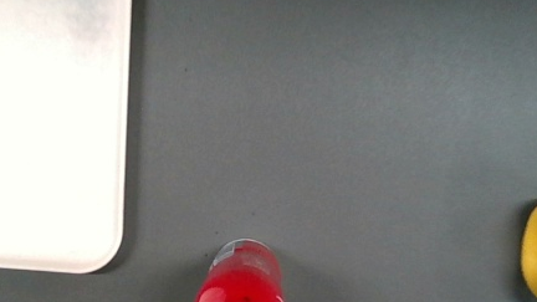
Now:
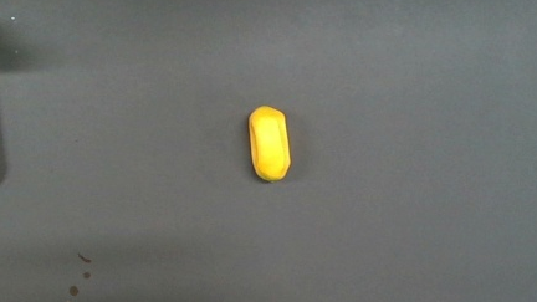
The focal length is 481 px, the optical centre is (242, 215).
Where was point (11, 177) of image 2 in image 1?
[138, 256]
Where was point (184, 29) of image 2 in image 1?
[449, 66]
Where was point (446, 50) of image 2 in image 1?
out of view
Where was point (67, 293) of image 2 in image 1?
out of view
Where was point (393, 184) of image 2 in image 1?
out of view
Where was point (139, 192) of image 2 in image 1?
[337, 301]
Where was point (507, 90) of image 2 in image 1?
out of view
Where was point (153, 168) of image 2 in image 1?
[365, 268]
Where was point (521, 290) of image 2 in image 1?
out of view
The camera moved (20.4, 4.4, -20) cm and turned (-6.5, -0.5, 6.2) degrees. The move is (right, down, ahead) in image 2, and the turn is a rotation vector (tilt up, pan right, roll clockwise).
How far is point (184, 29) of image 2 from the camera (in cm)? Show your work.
Same point in image 1: (449, 66)
Lens distortion: small
Without the rotation = (449, 66) rotated by (6.5, 0.5, -6.2) degrees = (442, -20)
Disparity in x = 442 - 184 = 258 px
Pixels from centre = 442 - 242 = 200 px
Depth = (focal length × move right - pixels from centre × move ahead) / disparity = (481 × 20.4 - 200 × (-20)) / 258 = (9812.4 - (-4000)) / 258 = 13812.4 / 258 = 53.5 cm
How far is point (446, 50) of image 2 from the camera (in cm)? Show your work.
Same point in image 1: out of view, so can't triangulate
Estimated depth ≈ 53.5 cm
